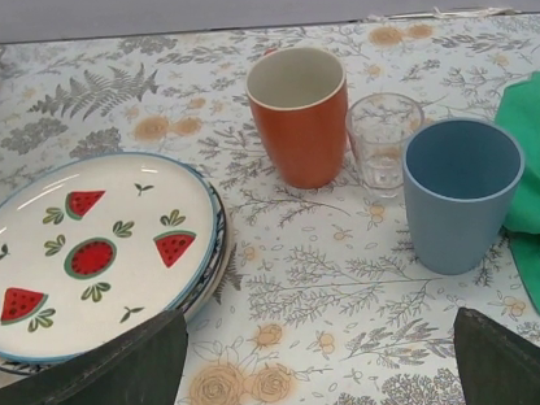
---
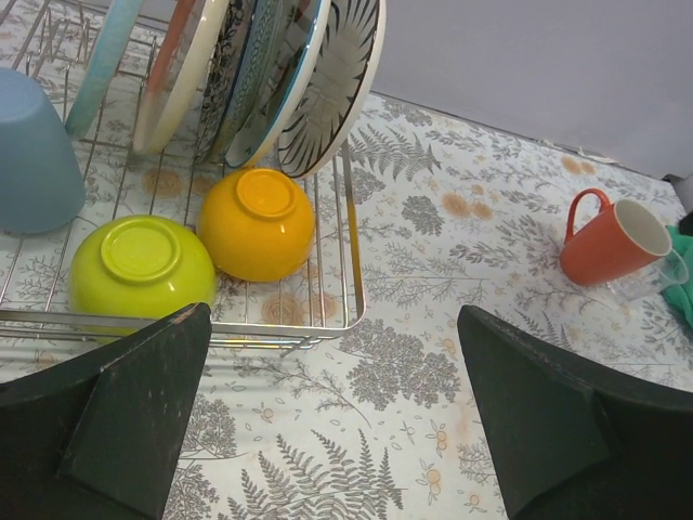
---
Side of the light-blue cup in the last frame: left.
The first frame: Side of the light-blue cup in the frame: right.
